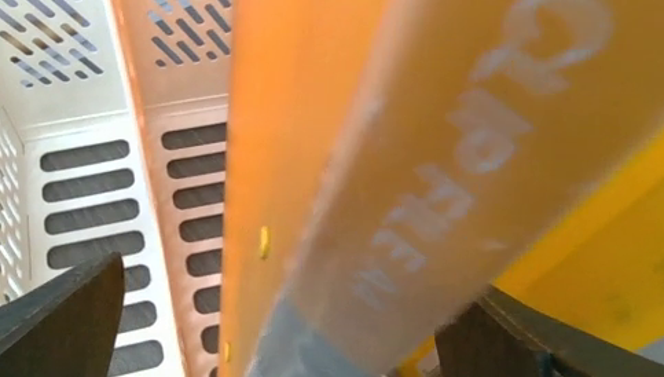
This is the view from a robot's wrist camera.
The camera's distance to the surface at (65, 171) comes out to 36.9cm.
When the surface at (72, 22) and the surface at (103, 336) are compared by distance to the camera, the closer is the surface at (103, 336).
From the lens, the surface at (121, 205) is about 36.3cm away.
